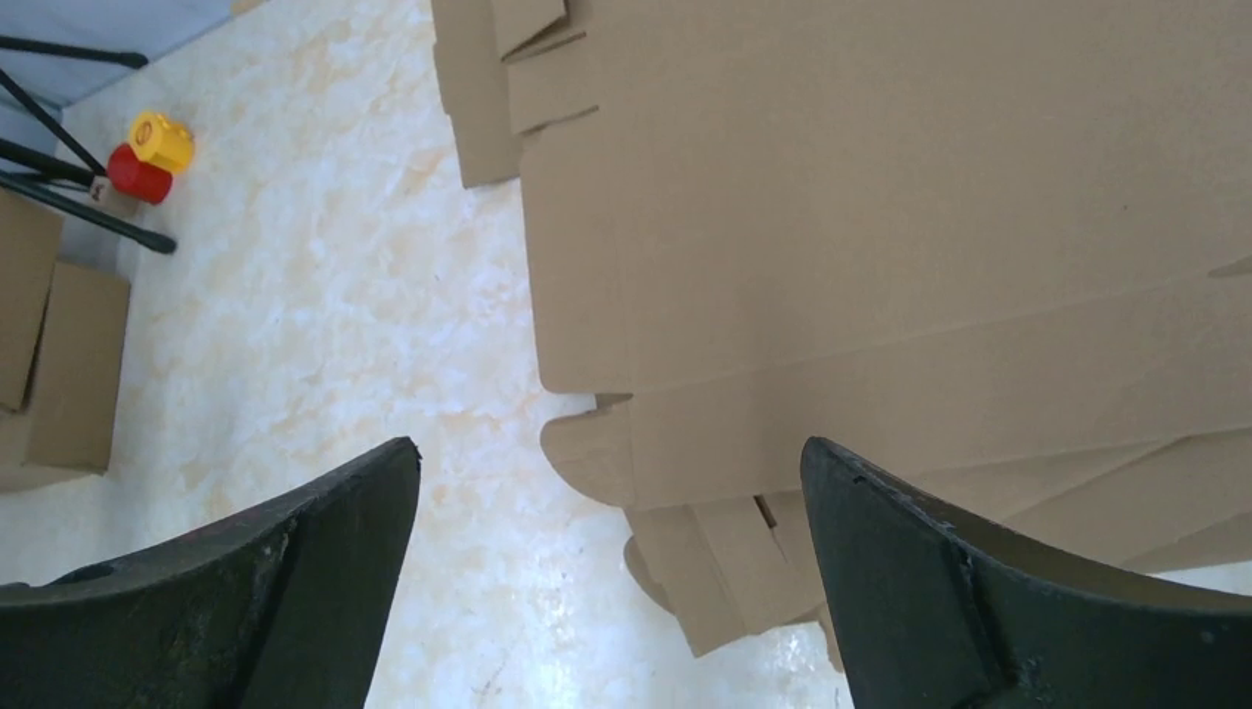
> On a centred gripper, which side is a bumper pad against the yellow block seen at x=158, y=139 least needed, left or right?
right
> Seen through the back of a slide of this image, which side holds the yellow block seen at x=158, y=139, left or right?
right
